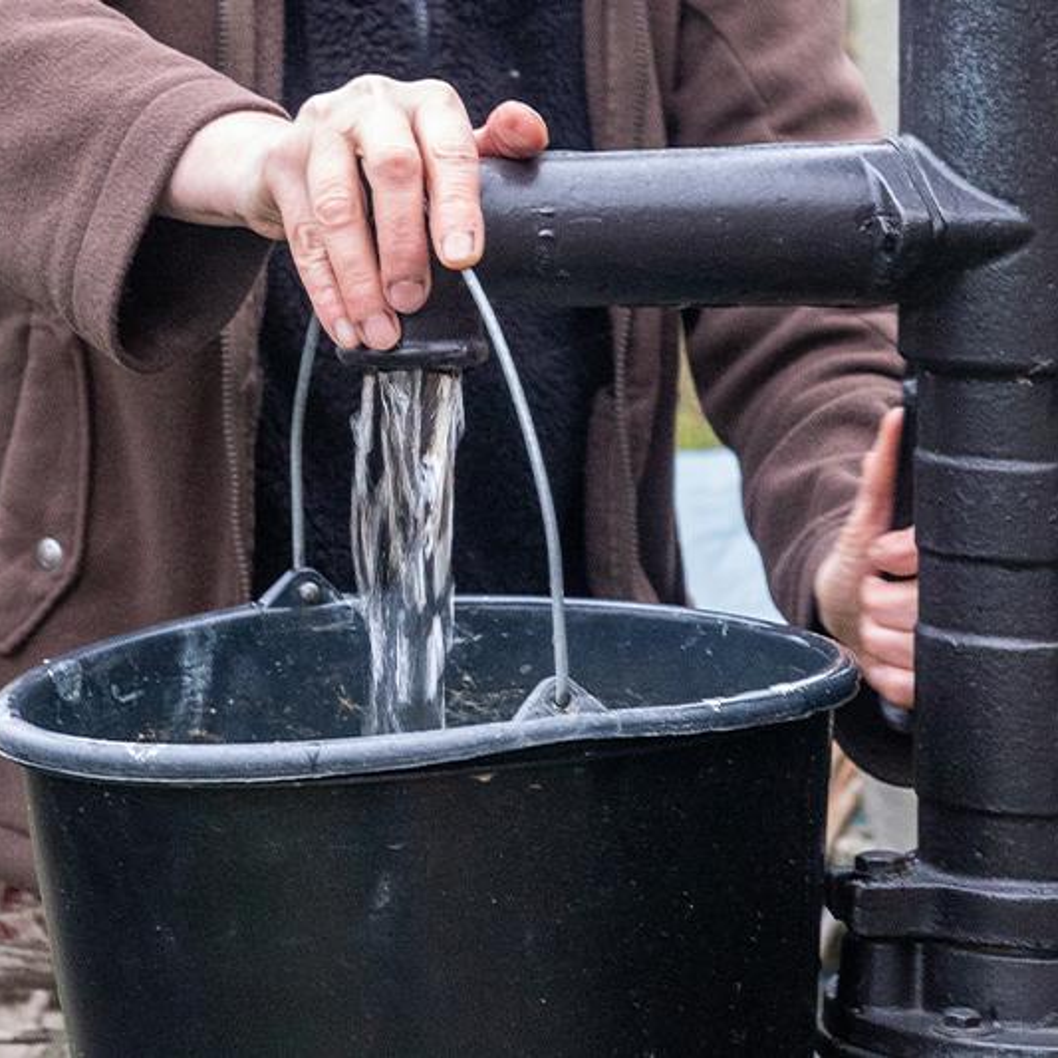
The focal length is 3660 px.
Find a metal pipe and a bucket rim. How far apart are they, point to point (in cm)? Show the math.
Metal pipe: pixel (733, 225), depth: about 136.6 cm
Bucket rim: pixel (405, 745), depth: about 128.0 cm
Gap across the image: about 22.3 cm
Depth gap = 136.6 - 128.0 = 8.6 cm
Total distance = sqrt(gap across the image^2 + depth gap^2) = sqrt(22.3^2 + 8.6^2) = 23.9 cm
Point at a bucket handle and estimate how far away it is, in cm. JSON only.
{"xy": [525, 435], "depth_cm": 140.1}
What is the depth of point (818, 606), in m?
1.730
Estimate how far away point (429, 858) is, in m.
1.305
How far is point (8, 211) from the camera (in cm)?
156.9
